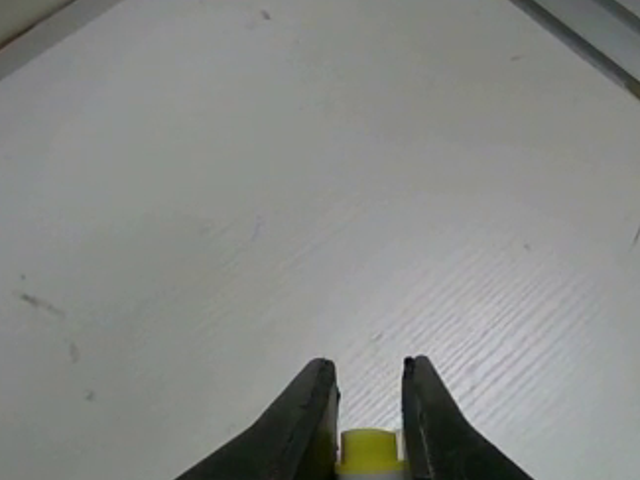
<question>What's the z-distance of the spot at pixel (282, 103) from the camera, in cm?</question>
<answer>37.3 centimetres from the camera.</answer>
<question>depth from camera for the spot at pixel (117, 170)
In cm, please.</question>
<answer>The camera is 36.9 centimetres from the spot at pixel (117, 170).</answer>
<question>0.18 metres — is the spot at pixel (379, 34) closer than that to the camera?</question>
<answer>nope</answer>
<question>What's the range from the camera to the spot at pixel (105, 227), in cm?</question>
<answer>Close to 35.6 centimetres.</answer>
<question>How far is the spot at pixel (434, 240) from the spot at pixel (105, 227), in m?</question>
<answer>It comes to 0.146 metres.</answer>
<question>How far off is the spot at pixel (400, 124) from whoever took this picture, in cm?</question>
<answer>Depth: 35.7 centimetres.</answer>
